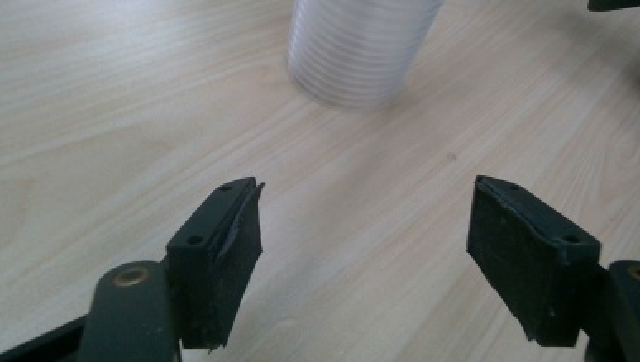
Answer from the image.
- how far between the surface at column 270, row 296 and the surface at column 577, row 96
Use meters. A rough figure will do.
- 0.27 m
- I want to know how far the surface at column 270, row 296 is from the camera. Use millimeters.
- 141 mm
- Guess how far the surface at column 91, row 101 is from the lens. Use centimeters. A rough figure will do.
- 17 cm
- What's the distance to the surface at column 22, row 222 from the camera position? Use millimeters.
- 137 mm
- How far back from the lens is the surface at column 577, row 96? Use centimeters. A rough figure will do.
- 26 cm
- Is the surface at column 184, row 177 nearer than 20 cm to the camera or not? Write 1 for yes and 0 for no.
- 1
